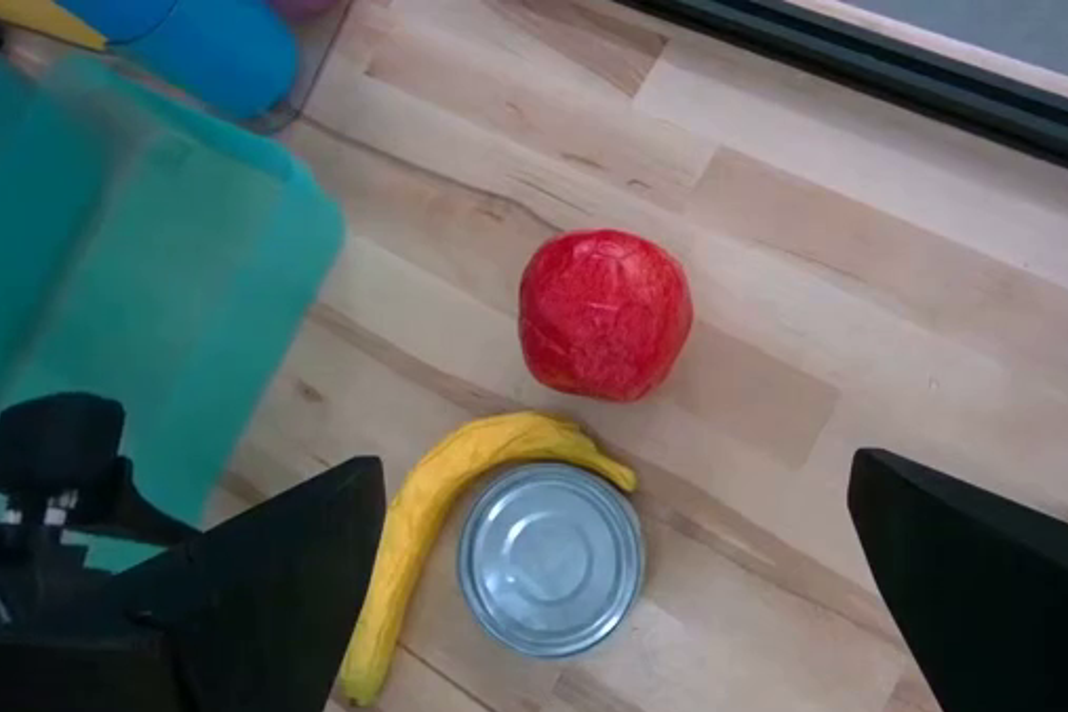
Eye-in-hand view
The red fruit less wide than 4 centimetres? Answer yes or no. No
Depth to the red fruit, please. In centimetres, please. The depth is 27.7 centimetres.
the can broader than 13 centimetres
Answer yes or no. No
